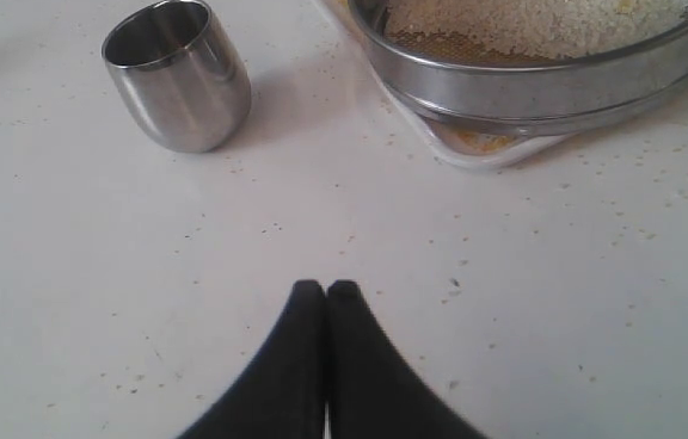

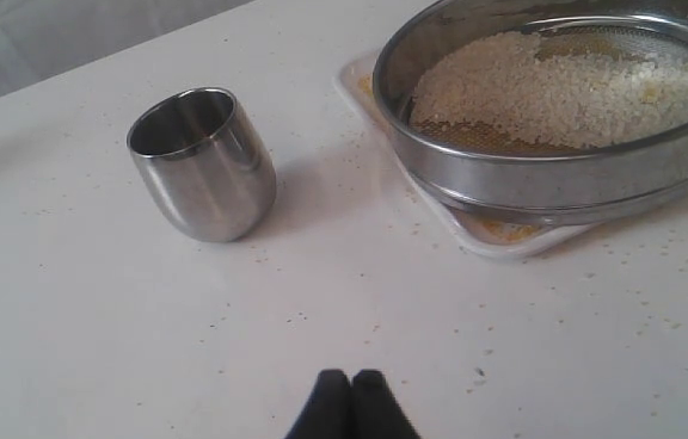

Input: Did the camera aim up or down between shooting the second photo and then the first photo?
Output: down
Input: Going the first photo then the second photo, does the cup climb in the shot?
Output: no
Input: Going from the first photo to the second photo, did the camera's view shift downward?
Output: no
